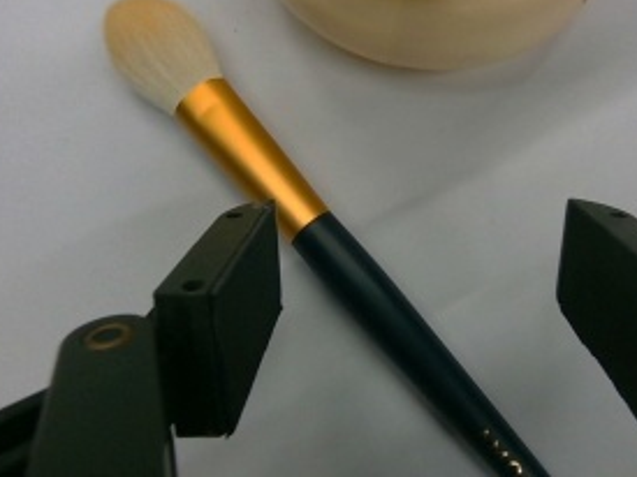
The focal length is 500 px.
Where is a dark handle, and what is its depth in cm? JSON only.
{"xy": [362, 288], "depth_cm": 12.1}
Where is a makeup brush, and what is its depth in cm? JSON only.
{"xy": [158, 45], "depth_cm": 13.2}
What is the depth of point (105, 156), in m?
0.133
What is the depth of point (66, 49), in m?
0.142
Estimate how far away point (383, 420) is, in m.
0.119
